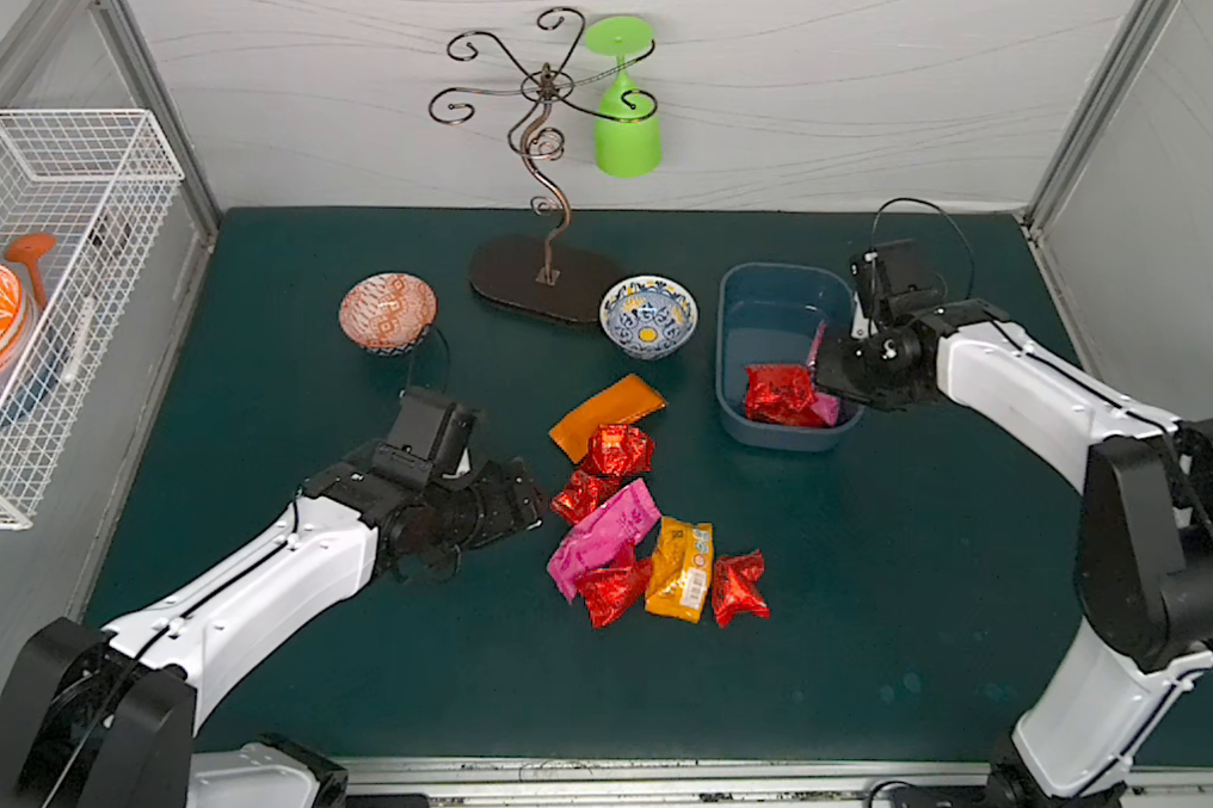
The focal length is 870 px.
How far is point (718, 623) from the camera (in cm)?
85.7
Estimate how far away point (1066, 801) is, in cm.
63.3
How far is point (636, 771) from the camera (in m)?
0.814
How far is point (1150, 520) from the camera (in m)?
0.492
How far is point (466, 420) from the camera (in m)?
0.714
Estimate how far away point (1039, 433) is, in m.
0.588
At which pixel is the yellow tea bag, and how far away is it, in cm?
(681, 567), 87.9 cm
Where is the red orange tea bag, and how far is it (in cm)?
(617, 448), 96.8 cm
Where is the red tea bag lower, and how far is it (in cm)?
(615, 588), 86.5 cm
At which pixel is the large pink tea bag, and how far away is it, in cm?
(625, 519), 90.7 cm
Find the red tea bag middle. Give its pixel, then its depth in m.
(583, 489), 0.942 m
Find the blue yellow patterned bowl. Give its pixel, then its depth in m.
(647, 315), 1.120 m
